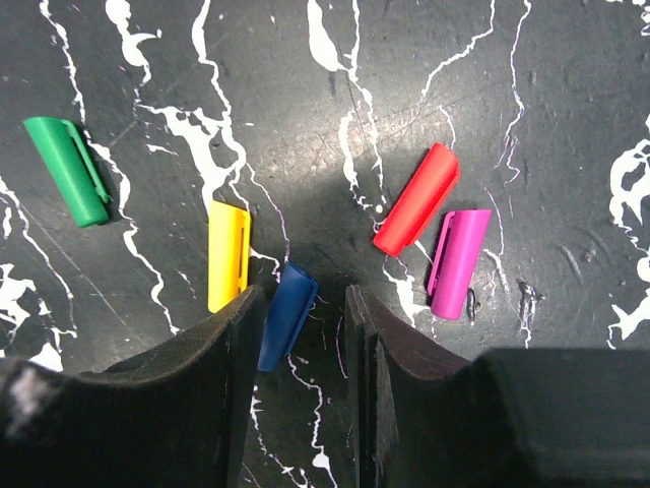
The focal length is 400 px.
Which side of the image would the blue cap located at column 286, row 316 move toward on its way to the green cap located at column 66, row 168, the left or the right?
Left.
Moving the green cap located at column 66, row 168 toward the yellow cap located at column 229, row 255: is that a move to the left or to the right in this view?
Right.
Going by the photo, to move the yellow cap located at column 229, row 255 to where the red cap located at column 416, row 198 is, would you go right or left?
Right.
Would moving the purple cap located at column 459, row 262 left or right bring it to the horizontal centre of the image?
Left.
Using the blue cap located at column 286, row 316 as the origin, is the red cap located at column 416, row 198 up or down along the image's vertical axis?
Up.
